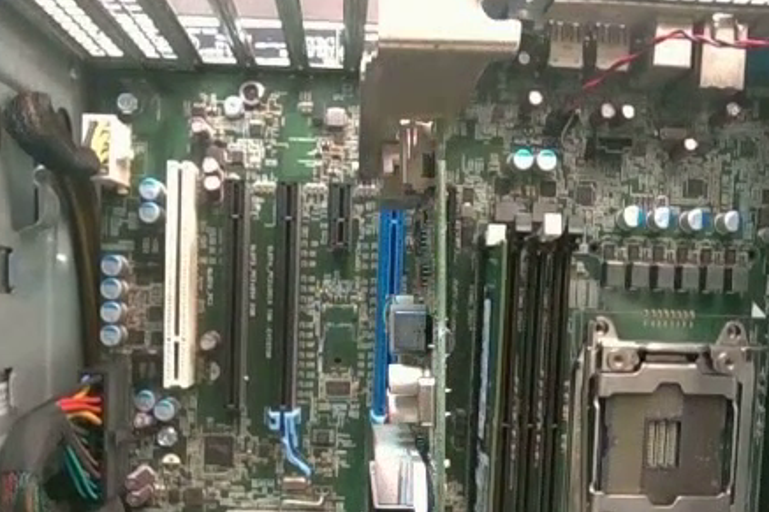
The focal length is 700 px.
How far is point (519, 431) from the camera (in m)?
0.28
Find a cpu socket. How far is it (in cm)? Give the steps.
Location: (662, 407)
Endpoints: (570, 438), (748, 445)
Size in pixels = sqrt((748 - 570)**2 + (445 - 438)**2) = 178 px
True size ~ 7.6 cm
Distance from the camera = focal length * true size / size in pixels = 700 * 7.6 / 178 = 29.9 cm
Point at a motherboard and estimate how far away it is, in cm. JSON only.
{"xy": [662, 243], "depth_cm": 28.2}
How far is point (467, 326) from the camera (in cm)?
28.1
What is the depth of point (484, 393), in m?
0.27
